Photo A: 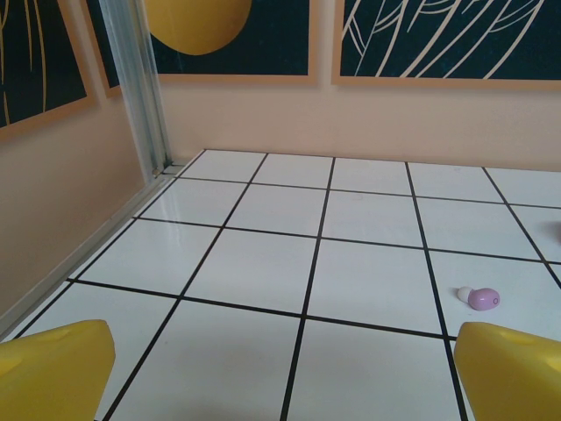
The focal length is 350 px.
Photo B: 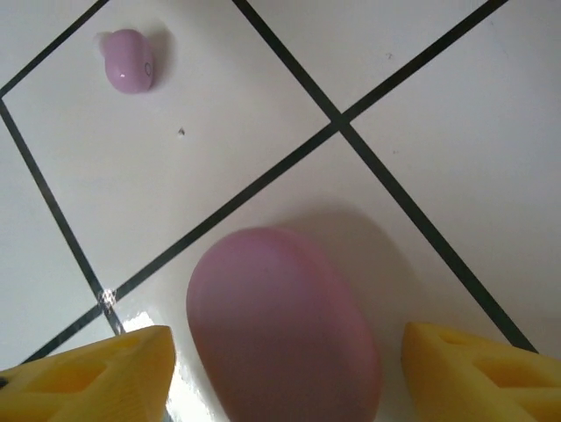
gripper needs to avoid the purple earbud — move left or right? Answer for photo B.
Right.
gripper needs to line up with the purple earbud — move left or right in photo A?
Right.
